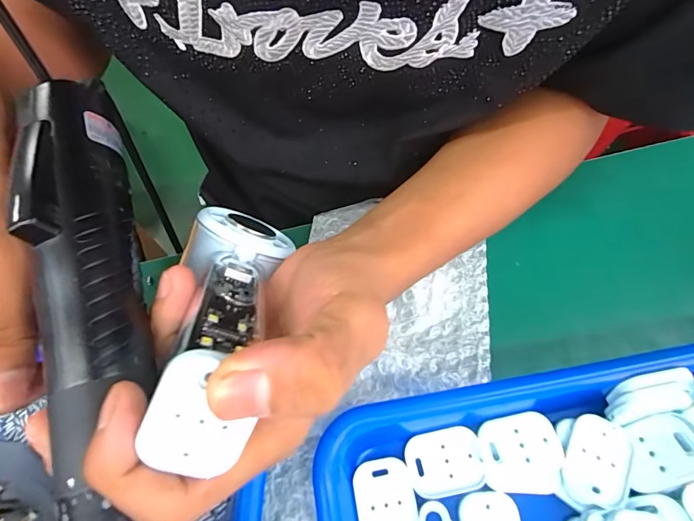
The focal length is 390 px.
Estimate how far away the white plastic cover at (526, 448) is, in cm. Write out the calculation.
Opposite edges: (480, 453), (563, 453)
Actual span ≈ 4.3 cm
Apparent span = 563 - 480 = 83 px
Depth = focal length · actual span / apparent span = 390 · 4.3 / 83 = 20.2 cm
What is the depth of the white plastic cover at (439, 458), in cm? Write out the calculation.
Opposite edges: (407, 467), (479, 451)
Actual span ≈ 3.9 cm
Apparent span = √((479 - 407)² + (467 - 451)²) = 74 px
Depth = focal length · actual span / apparent span = 390 · 3.9 / 74 = 20.6 cm
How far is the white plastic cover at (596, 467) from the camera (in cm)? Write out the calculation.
Opposite edges: (596, 415), (596, 506)
Actual span ≈ 4.6 cm
Apparent span = 506 - 415 = 91 px
Depth = focal length · actual span / apparent span = 390 · 4.6 / 91 = 19.7 cm
